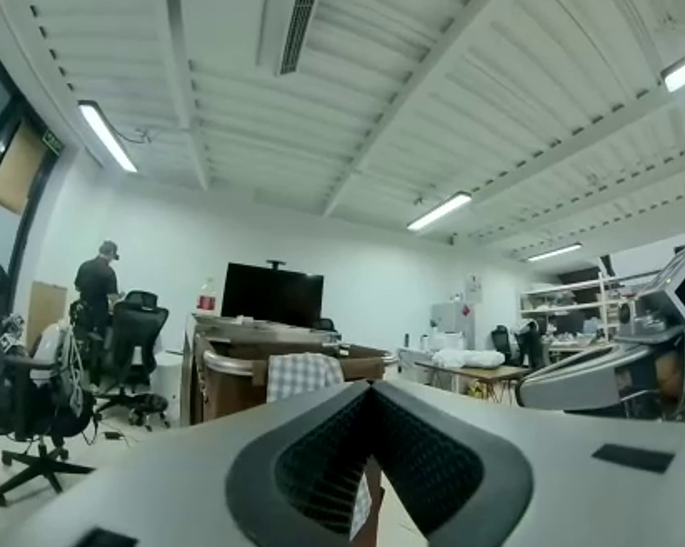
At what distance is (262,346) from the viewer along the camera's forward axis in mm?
660

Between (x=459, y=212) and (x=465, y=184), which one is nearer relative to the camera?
(x=465, y=184)

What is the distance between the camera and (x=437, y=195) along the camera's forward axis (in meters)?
3.318

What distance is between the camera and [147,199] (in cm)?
300.1

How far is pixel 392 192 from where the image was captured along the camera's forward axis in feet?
10.829

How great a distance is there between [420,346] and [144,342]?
3414 millimetres

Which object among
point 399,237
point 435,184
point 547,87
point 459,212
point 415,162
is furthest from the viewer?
point 399,237

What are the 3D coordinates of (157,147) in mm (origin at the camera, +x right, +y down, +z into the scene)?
(-2318, -1483, 2549)

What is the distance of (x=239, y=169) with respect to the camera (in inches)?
121.09

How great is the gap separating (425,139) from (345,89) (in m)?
0.952

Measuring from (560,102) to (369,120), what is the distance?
1.757 m

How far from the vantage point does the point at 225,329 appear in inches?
25.58

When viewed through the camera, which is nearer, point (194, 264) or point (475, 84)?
point (475, 84)

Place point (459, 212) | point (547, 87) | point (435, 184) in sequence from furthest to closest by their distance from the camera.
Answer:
point (459, 212)
point (435, 184)
point (547, 87)

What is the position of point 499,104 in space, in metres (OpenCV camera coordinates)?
(1.307, -1.434, 1.608)

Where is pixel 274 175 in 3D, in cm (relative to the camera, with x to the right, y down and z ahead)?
(-93.6, -129.2, 320.0)

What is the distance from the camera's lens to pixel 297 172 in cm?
308.8

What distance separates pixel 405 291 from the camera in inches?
161.20

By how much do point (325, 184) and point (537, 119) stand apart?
2.605 m

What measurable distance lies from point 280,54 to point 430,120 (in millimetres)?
1428

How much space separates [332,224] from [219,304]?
6.547 feet

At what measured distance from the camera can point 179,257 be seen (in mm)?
3083

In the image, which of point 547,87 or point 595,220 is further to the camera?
point 595,220
